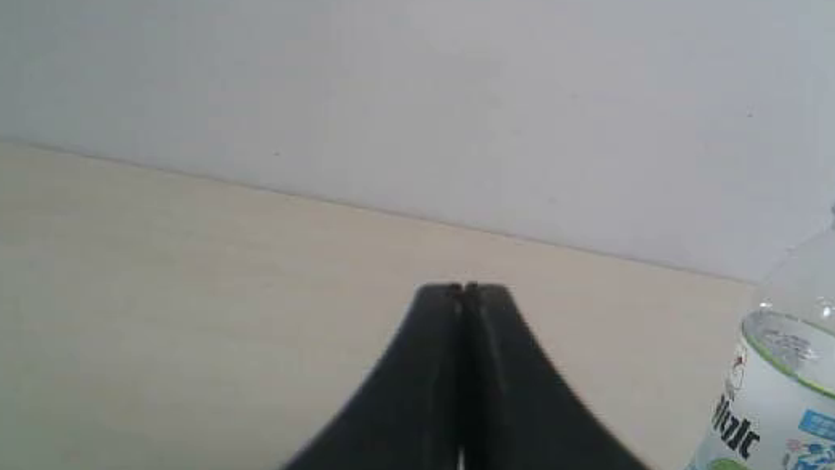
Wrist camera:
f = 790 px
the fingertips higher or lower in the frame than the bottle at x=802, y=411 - higher
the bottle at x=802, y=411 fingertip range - 28 centimetres
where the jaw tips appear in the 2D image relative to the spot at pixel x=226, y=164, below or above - below
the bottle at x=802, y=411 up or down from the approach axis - down
